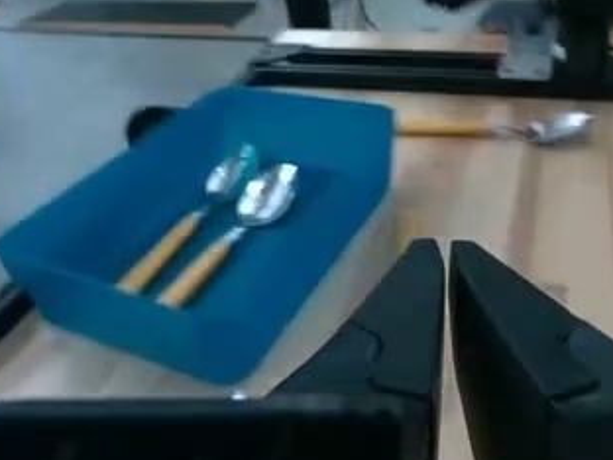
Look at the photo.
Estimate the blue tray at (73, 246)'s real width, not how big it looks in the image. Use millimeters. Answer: 271mm
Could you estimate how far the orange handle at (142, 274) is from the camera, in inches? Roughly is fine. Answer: 18in
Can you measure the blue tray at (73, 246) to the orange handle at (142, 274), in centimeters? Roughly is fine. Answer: 5cm
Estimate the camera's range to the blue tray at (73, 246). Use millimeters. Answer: 457mm
